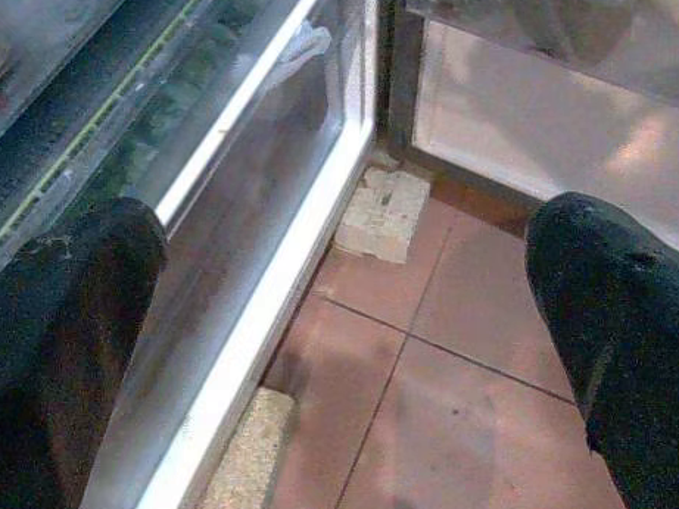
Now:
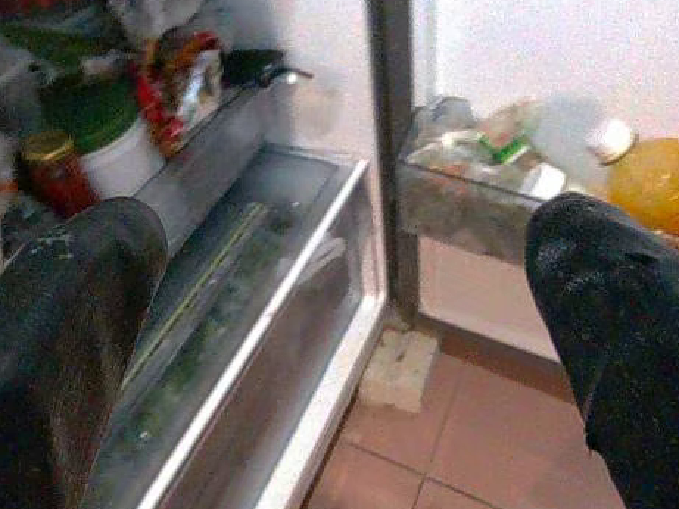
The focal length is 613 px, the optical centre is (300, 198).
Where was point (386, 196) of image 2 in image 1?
out of view
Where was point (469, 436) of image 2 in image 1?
[461, 290]
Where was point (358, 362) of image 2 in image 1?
[335, 207]
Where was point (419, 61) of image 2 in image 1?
out of view
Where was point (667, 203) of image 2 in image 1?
out of view
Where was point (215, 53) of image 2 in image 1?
out of view
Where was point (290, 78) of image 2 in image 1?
out of view
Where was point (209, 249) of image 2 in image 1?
[134, 41]
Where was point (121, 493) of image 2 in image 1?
out of view
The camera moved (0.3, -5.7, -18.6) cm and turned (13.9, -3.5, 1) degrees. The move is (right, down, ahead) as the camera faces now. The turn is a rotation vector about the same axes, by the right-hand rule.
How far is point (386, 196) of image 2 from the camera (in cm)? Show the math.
In image 1: out of view, so can't triangulate
Depth by eye ≈ 76.6 cm
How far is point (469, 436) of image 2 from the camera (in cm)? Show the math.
In image 1: (461, 290)
Lens distortion: small
With the camera's turn undone = (461, 290) rotated by (-13.9, 3.5, -1) degrees = (518, 451)
Disparity in x = 518 - 469 = 49 px
Pixels from centre = 518 - 300 = 218 px
Depth = (focal length × move right - pixels from centre × move ahead) / disparity = (613 × 0.3 - 218 × (-18.6)) / 49 = (183.9 - (-4054.8)) / 49 = 4238.7 / 49 = 86.5 cm
